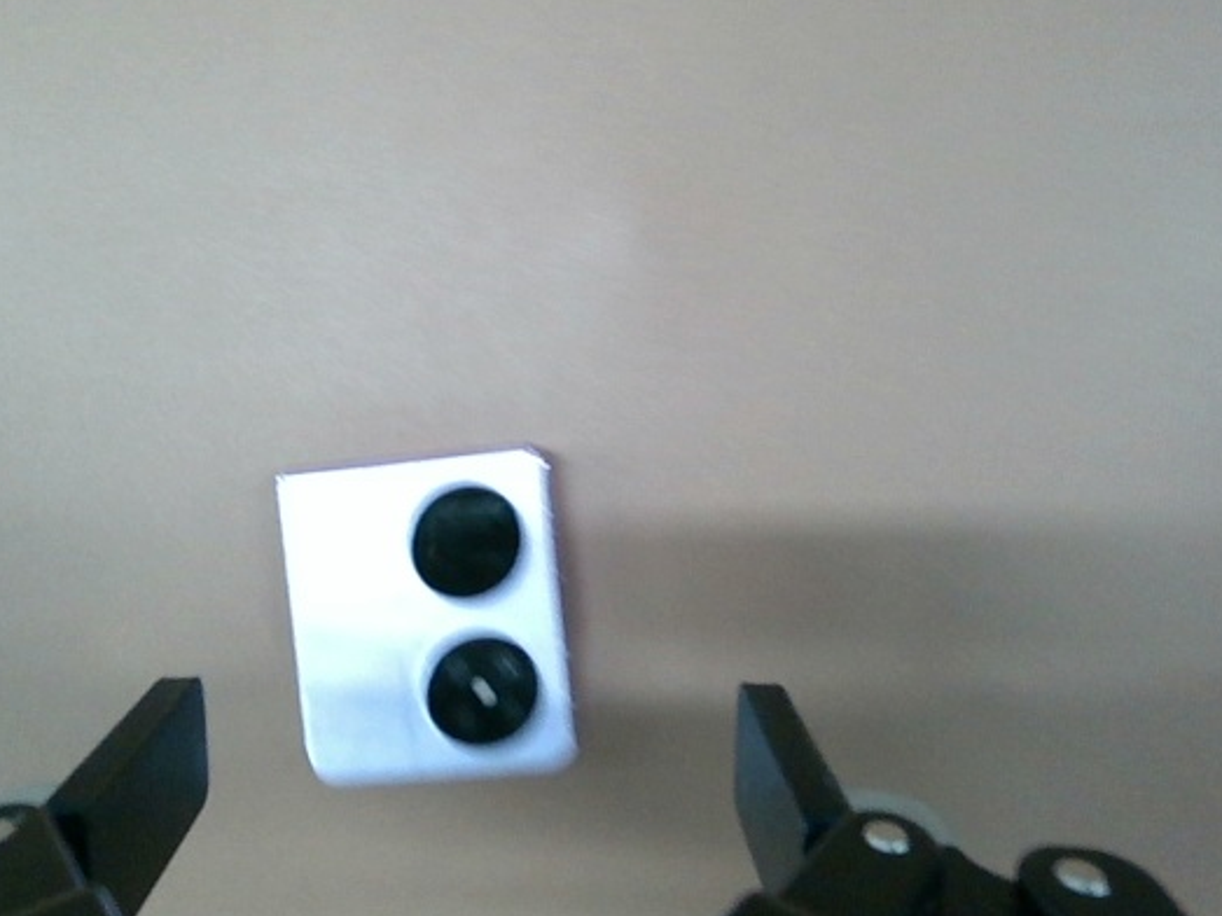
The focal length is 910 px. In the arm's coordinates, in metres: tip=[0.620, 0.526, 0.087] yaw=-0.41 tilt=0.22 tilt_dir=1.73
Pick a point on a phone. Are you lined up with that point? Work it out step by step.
Phone: pixel (428, 620)
Going straight down, the gripper lands at: (530, 623)
Offset right in the picture ≈ -0.027 m
Offset up in the picture ≈ 0.000 m
Picture right, in the arm's axes = (cos(yaw), sin(yaw)) = (cos(-0.41), sin(-0.41)) = (0.917, -0.399)
Picture up, in the arm's axes = (-sin(yaw), cos(yaw)) = (0.399, 0.917)
Move = offset right · picture right + offset up · picture up = -0.027 · (0.917, -0.399) + 0.000 · (0.399, 0.917) = (-0.025, 0.011) m
Goal = tip + move = (0.620, 0.526) + (-0.025, 0.011) = (0.595, 0.537) m
Distance to move = √((-0.025)² + 0.011²) = 0.027 m
Lined up (within 0.02 m)? 0.027 ≥ 0.02, so no
